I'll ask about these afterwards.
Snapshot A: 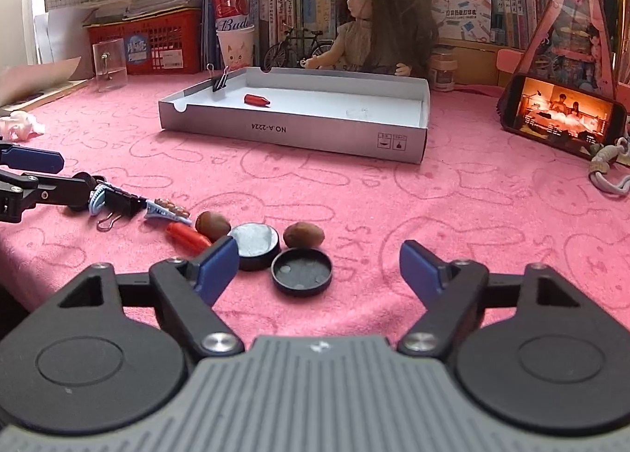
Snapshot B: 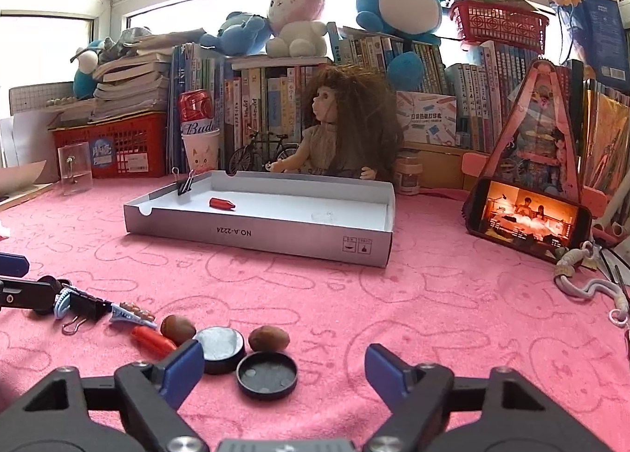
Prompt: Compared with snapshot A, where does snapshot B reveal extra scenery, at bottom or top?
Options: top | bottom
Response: top

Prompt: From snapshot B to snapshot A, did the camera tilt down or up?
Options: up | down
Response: down

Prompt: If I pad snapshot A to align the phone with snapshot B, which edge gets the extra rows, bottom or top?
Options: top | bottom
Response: top

